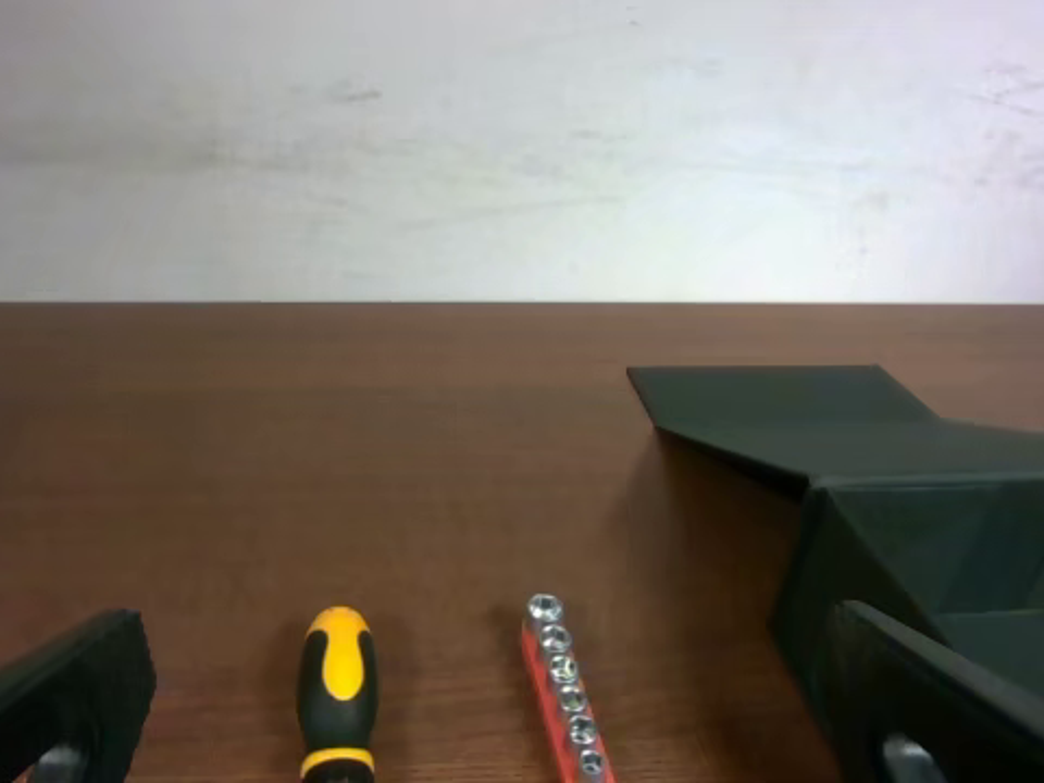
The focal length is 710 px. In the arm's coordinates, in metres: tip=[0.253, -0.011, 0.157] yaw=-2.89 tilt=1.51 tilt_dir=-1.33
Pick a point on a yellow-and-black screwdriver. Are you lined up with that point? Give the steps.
Yellow-and-black screwdriver: at (336, 692)
Going straight down, the gripper lands: below the picture
Error right in the picture ~ -0.048 m
Error up in the picture ~ 0.101 m
Picture right, in the arm's axes = (cos(yaw), sin(yaw)) = (cos(-2.89), sin(-2.89)) = (-0.969, -0.249)
Picture up, in the arm's axes = (-sin(yaw), cos(yaw)) = (0.249, -0.969)
Move = error right * picture right + error up * picture up = -0.048 * (-0.969, -0.249) + 0.101 * (0.249, -0.969) = (0.072, -0.086) m
Goal = tip + move = (0.253, -0.011) + (0.072, -0.086) = (0.325, -0.097) m
Length of the move = sqrt(0.072**2 + (-0.086)**2) = 0.112 m
Lined up (within 0.02 m)? 0.112 >= 0.02, so no
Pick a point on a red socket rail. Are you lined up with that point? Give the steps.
Red socket rail: at (564, 692)
Going straight down, the gripper lands: below the picture
Error right in the picture ~ 0.035 m
Error up in the picture ~ 0.109 m
Picture right, in the arm's axes = (cos(yaw), sin(yaw)) = (cos(-2.89), sin(-2.89)) = (-0.969, -0.249)
Picture up, in the arm's axes = (-sin(yaw), cos(yaw)) = (0.249, -0.969)
Move = error right * picture right + error up * picture up = 0.035 * (-0.969, -0.249) + 0.109 * (0.249, -0.969) = (-0.007, -0.114) m
Goal = tip + move = (0.253, -0.011) + (-0.007, -0.114) = (0.246, -0.125) m
Length of the move = sqrt((-0.007)**2 + (-0.114)**2) = 0.114 m
Lined up (within 0.02 m)? 0.114 >= 0.02, so no
